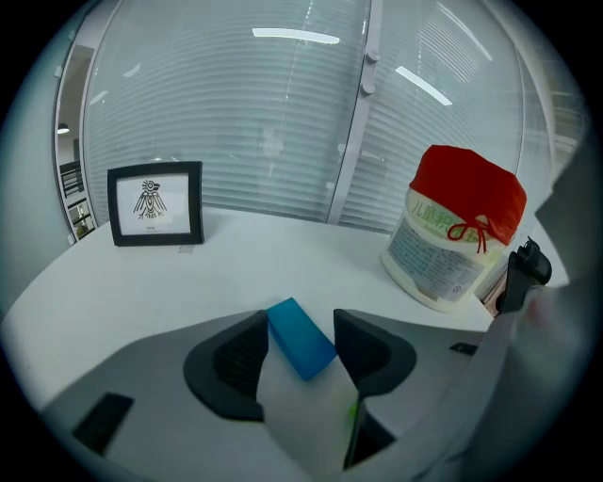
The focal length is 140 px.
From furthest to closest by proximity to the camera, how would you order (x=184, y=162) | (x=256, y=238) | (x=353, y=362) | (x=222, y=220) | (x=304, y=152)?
1. (x=304, y=152)
2. (x=222, y=220)
3. (x=256, y=238)
4. (x=184, y=162)
5. (x=353, y=362)

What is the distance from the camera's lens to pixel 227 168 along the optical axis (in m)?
0.30

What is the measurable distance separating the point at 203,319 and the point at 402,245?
0.25 metres

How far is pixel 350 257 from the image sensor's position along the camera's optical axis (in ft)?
0.74

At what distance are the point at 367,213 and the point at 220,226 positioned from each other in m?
0.36

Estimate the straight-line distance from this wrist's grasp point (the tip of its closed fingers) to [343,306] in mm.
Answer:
53

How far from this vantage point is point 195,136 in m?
0.25

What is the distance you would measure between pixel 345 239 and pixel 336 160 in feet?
0.62

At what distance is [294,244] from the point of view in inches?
9.03

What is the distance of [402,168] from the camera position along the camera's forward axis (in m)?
0.31

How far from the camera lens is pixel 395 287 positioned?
17.7 centimetres

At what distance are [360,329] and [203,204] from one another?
0.42 m

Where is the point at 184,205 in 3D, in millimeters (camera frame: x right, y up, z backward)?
(-154, 44, -155)

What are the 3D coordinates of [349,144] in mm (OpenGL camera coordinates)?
(107, 209, -270)

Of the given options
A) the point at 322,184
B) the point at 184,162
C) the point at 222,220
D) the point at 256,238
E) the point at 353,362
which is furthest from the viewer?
the point at 322,184

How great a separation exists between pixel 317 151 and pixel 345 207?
157mm

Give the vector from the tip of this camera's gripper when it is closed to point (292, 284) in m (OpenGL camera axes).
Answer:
(-0.017, 0.001, -0.046)

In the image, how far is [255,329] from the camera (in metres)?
0.08

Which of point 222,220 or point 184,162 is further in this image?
point 222,220

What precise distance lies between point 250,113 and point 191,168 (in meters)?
0.21

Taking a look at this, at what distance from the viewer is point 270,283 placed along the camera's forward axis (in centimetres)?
15.1

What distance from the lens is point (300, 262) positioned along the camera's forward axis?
192mm

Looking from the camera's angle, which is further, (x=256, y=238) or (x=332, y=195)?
(x=332, y=195)

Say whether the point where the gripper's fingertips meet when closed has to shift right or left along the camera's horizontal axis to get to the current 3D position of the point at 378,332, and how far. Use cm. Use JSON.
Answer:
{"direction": "right", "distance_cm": 2.8}

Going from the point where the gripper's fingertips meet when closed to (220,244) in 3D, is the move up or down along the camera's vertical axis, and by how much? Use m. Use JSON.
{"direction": "up", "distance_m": 0.046}

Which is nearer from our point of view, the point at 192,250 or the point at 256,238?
the point at 192,250

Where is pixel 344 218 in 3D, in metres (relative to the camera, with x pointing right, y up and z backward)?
(0.121, 0.055, -0.378)
